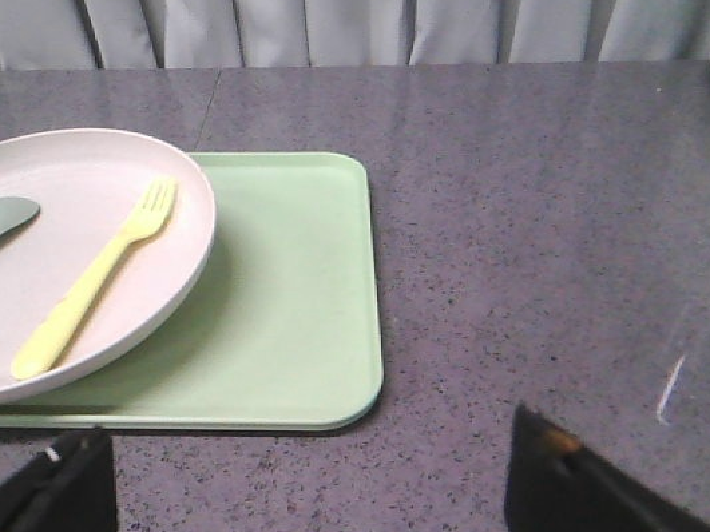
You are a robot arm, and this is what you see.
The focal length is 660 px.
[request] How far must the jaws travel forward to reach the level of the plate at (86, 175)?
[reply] 0.375 meters
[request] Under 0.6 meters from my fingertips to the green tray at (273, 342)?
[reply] Yep
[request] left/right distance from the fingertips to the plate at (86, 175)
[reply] Left: 0.155 meters
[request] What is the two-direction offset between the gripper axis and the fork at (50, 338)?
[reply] Left: 0.143 meters, then down: 0.085 meters
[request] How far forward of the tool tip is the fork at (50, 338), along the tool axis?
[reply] 0.243 meters
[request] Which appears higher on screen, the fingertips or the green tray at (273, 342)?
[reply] The green tray at (273, 342)
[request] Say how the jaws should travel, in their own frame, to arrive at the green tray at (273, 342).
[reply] Left: 0.016 meters, then down: 0.084 meters, then forward: 0.237 meters
